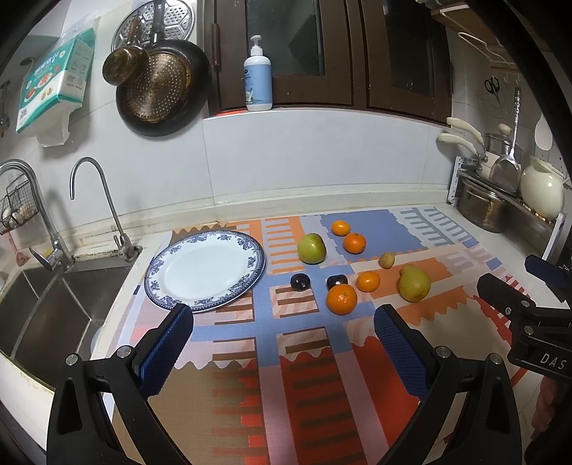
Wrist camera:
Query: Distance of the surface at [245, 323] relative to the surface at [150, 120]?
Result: 42.2 centimeters
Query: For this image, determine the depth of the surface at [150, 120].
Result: 33.5 centimeters
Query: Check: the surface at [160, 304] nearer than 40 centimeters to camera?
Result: yep
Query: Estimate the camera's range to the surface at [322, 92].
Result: 44.9 centimeters
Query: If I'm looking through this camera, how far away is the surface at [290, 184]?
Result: 50.5 centimeters
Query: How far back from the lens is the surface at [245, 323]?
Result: 26.8 centimeters
